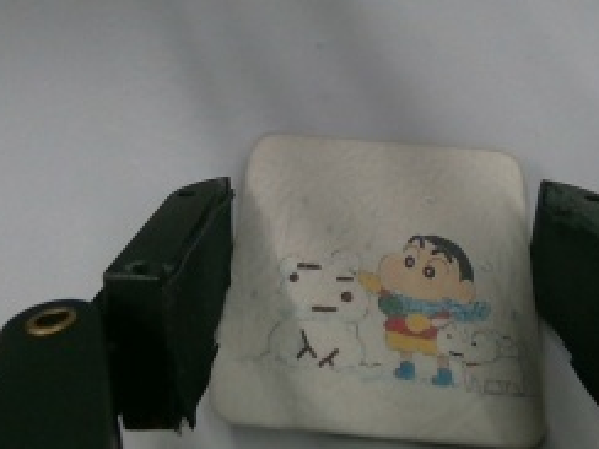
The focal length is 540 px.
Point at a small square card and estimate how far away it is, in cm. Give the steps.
Pixel: (376, 332)
Edge pixels: (233, 277), (531, 302)
Size in the image = √((531 - 233)² + (302 - 277)²) = 299 px
True size ≈ 4.7 cm
Depth = focal length × true size / size in the image = 540 × 4.7 / 299 = 8.5 cm
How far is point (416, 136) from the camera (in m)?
0.125
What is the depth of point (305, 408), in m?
0.077
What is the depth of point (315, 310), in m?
0.082
